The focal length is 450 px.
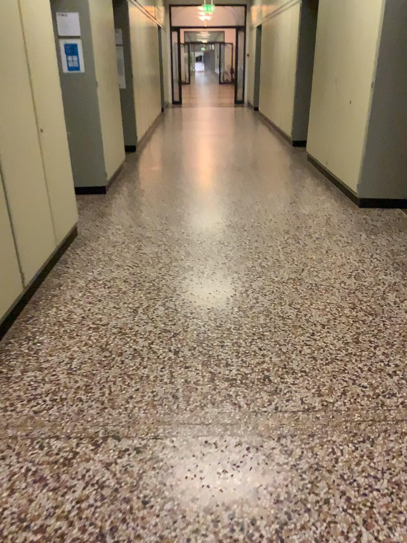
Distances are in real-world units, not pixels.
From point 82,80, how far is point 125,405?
3791 millimetres

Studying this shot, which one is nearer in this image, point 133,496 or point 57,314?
point 133,496

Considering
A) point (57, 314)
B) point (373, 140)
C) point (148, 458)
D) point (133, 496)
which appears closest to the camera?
point (133, 496)

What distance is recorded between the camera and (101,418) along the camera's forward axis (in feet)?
6.12

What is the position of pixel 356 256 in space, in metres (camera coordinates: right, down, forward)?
(1.15, -0.07, 3.36)

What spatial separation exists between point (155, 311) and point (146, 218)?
1688 millimetres

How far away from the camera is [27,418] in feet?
6.12

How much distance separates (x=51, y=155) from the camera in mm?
3072

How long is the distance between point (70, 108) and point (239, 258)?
2.62m

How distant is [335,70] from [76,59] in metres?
2.73

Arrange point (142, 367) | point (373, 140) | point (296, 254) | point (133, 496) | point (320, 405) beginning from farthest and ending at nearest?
point (373, 140) > point (296, 254) > point (142, 367) > point (320, 405) > point (133, 496)

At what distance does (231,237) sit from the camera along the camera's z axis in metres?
3.73

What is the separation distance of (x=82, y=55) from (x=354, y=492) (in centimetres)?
454

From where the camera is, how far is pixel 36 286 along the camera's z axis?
9.47 ft

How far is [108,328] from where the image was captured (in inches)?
97.9

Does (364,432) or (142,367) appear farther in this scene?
(142,367)

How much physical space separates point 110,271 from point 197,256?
0.66 m

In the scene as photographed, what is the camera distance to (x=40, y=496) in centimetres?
154

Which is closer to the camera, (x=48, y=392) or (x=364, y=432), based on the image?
(x=364, y=432)

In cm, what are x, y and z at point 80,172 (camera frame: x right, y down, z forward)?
(-131, -101, 482)

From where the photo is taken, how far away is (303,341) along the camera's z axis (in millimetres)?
2377

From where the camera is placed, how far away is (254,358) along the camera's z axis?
7.38 ft

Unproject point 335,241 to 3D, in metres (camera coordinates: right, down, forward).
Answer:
(1.07, -0.19, 3.62)
